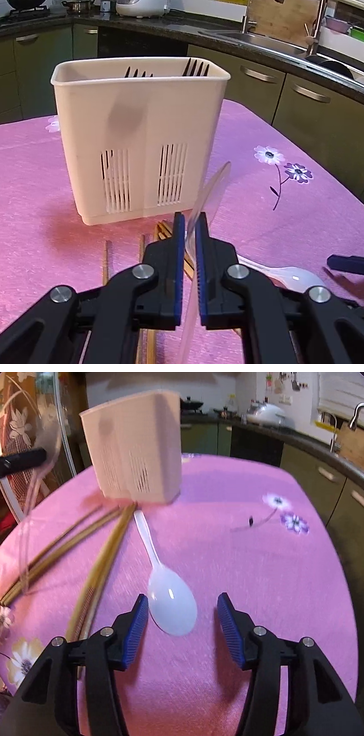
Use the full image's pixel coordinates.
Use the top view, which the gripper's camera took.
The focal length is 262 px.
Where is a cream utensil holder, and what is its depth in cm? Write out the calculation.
Location: (141, 137)
Edges: (62, 145), (216, 128)
Size in the image = √((216 − 62)² + (145 − 128)²) = 155 px
Physical size ≈ 13.4 cm
Depth = focal length × physical size ÷ size in the image = 262 × 13.4 ÷ 155 = 22.7 cm
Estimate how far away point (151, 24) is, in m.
1.104
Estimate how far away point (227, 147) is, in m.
0.424
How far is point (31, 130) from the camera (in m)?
0.392
